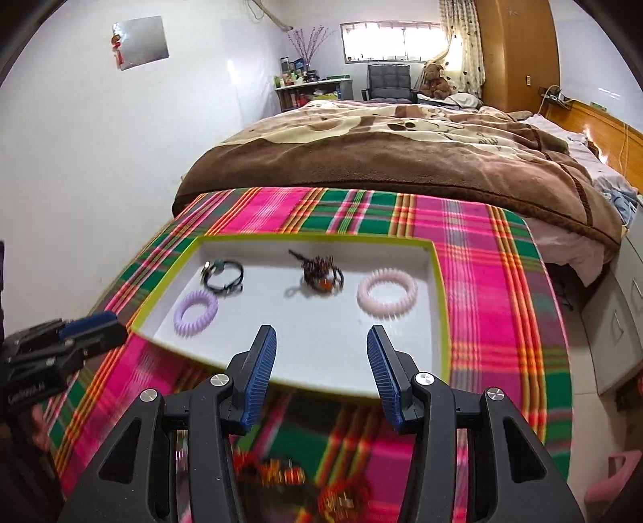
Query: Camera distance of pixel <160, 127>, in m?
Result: 1.124 m
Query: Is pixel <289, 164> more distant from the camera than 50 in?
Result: no
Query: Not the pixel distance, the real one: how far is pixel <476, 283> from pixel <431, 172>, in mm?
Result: 474 mm
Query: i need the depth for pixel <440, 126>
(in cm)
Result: 80.5 cm
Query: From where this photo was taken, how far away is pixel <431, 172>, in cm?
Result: 57.4 cm
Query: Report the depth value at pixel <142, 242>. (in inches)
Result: 48.1 in
